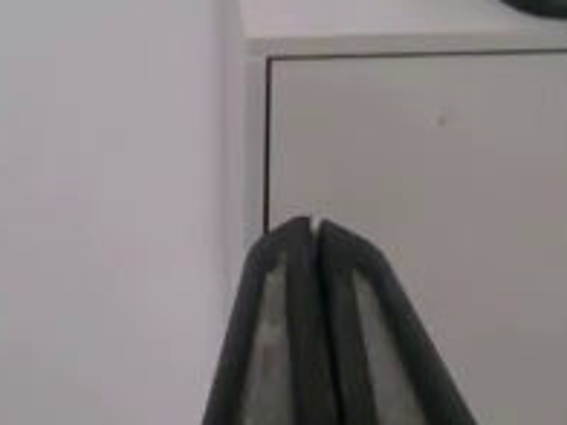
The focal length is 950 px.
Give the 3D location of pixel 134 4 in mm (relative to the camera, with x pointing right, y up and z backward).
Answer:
(-96, 129, -604)

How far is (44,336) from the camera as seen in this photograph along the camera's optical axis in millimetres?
744

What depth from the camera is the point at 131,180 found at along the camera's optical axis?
67.1cm

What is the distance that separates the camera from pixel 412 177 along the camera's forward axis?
40.1 cm

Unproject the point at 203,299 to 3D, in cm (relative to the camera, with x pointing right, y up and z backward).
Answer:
(-6.5, -6.8, -73.8)

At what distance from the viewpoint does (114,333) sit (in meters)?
0.75

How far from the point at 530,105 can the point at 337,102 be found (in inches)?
3.12

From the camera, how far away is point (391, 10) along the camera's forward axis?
380 millimetres

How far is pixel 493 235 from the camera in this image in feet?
1.39

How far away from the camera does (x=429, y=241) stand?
16.54 inches

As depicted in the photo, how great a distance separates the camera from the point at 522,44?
0.38 m

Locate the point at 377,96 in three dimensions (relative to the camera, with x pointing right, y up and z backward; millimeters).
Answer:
(34, 44, -376)

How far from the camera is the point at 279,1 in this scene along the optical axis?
38.2cm
